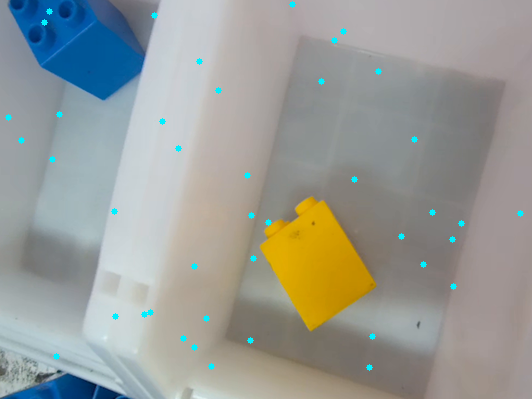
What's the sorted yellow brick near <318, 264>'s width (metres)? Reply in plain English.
A gripper closing on the sorted yellow brick near <318, 264> needs an opening of about 0.032 meters.
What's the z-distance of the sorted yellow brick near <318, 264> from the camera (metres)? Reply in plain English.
Seen from the camera, the sorted yellow brick near <318, 264> lies at a depth of 0.147 meters.
